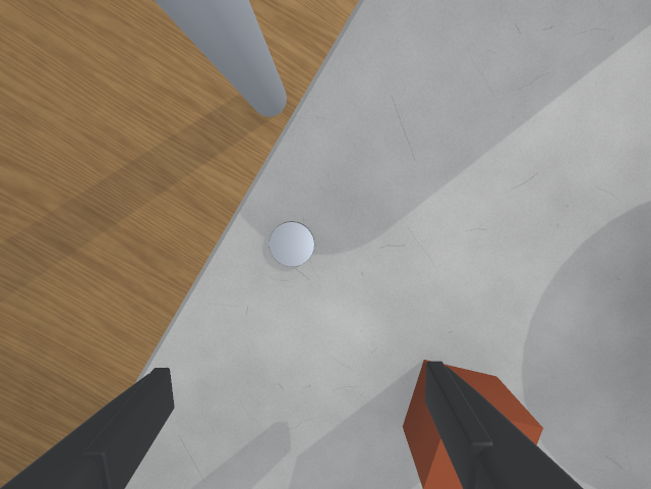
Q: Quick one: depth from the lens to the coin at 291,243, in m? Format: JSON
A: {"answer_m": 0.154}
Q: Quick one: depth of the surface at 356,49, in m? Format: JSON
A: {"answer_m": 0.143}
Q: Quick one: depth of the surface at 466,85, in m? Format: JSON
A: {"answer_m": 0.145}
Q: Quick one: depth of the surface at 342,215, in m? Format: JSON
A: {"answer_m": 0.154}
